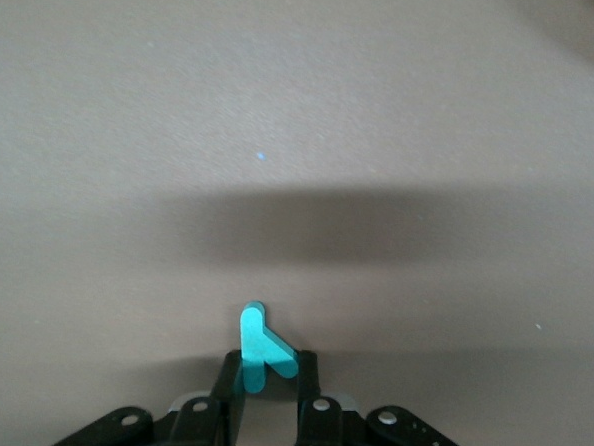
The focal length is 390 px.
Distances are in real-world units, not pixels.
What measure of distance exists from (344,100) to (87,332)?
13.9cm

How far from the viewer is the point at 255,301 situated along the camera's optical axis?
6.06 inches

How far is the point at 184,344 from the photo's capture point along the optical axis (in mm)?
158

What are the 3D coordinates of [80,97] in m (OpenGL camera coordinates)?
(-0.083, 0.048, -0.147)

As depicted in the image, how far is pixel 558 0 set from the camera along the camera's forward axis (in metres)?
0.14

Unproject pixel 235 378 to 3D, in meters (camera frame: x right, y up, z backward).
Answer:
(-0.022, -0.057, -0.139)

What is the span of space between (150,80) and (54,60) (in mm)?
37

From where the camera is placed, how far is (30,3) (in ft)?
0.47

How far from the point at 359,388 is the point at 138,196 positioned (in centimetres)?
11.8

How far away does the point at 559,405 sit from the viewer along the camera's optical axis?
0.16m

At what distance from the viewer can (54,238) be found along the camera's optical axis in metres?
0.15

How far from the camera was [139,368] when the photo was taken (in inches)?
6.28

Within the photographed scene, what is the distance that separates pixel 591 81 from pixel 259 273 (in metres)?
0.14

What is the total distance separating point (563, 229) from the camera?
14.9 cm

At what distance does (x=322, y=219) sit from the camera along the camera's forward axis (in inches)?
5.93

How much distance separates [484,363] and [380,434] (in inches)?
2.98

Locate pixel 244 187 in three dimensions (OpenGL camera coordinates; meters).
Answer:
(-0.020, 0.014, -0.150)
